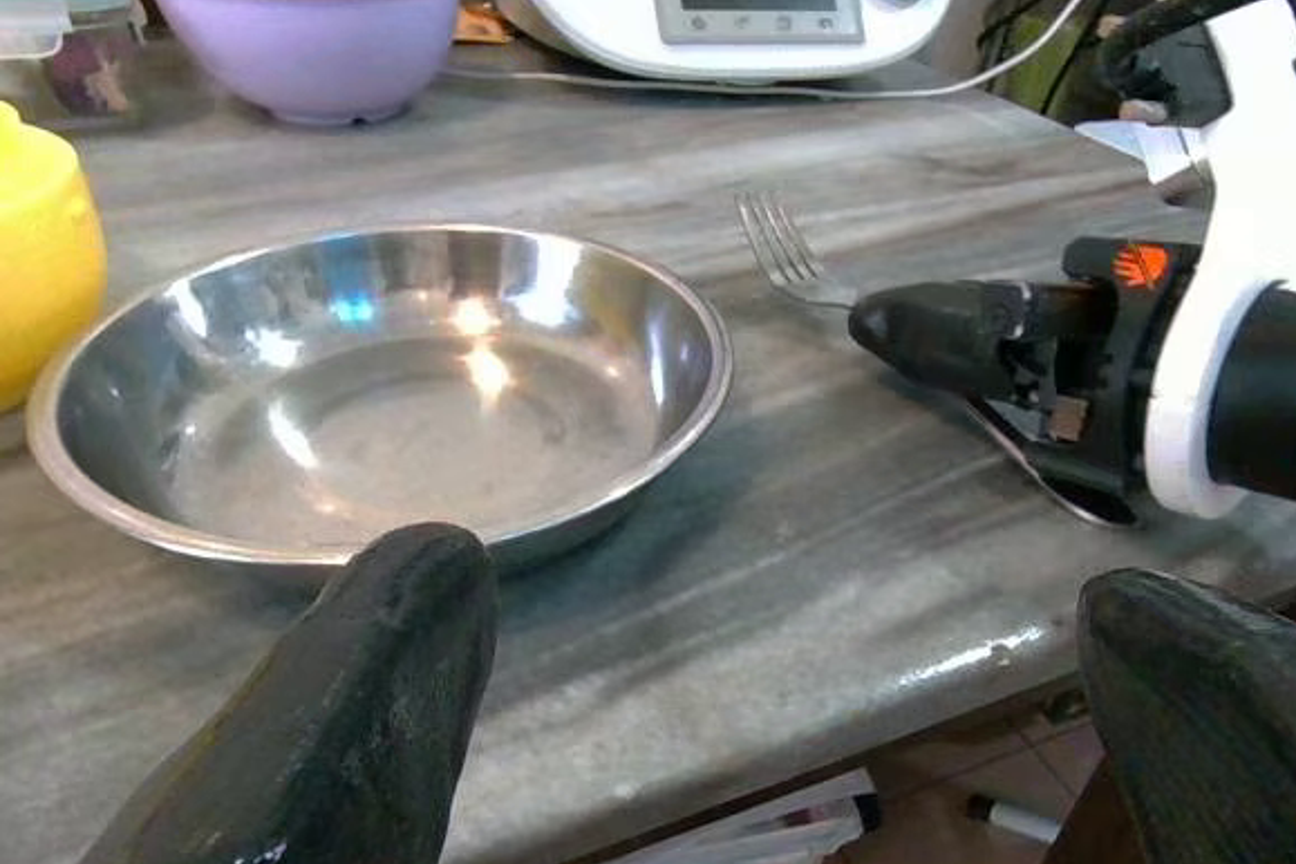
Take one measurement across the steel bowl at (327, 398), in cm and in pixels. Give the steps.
True size ≈ 16.0 cm
Endpoints: (34, 395), (724, 403)
Size in pixels = √((724 − 34)² + (403 − 395)²) = 690 px
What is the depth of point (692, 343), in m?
0.26
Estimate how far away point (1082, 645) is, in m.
0.10
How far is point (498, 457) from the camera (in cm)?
24.9
